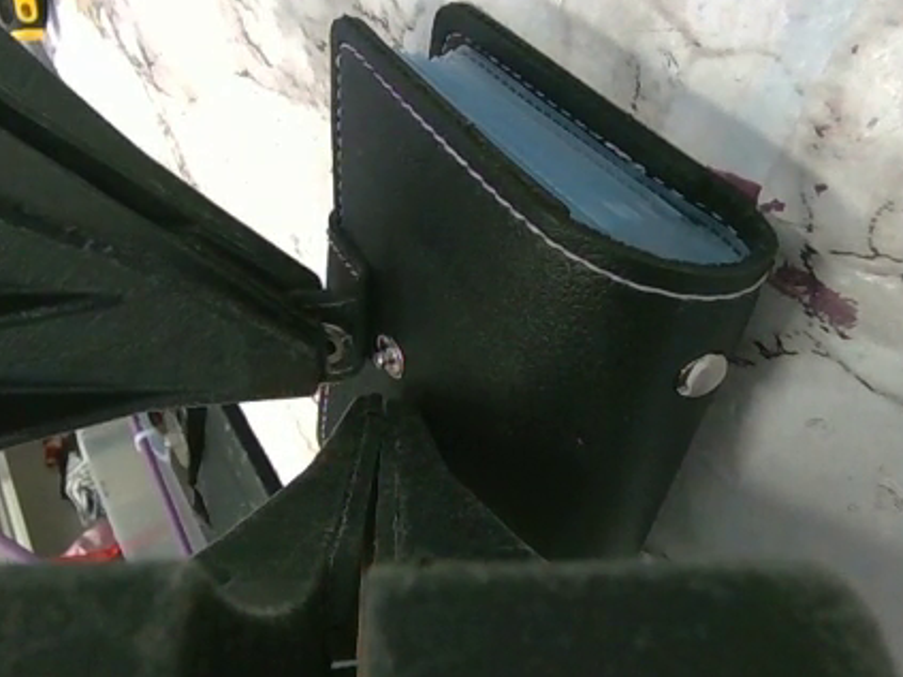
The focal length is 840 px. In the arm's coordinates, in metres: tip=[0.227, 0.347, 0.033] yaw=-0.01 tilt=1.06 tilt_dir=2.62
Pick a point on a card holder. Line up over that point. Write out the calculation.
Card holder: pixel (536, 312)
Spot straight below the gripper: (494, 381)
Gap right in the picture ≈ 0.039 m
Gap up in the picture ≈ 0.035 m
Picture right, in the arm's axes = (cos(yaw), sin(yaw)) = (cos(-0.01), sin(-0.01)) = (1.000, -0.010)
Picture up, in the arm's axes = (-sin(yaw), cos(yaw)) = (0.010, 1.000)
Move = gap right * picture right + gap up * picture up = 0.039 * (1.000, -0.010) + 0.035 * (0.010, 1.000) = (0.039, 0.035) m
Goal = tip + move = (0.227, 0.347) + (0.039, 0.035) = (0.266, 0.382) m
Length of the move = sqrt(0.039^2 + 0.035^2) = 0.052 m
Lined up already (within 0.02 m)? 0.052 >= 0.02, so no
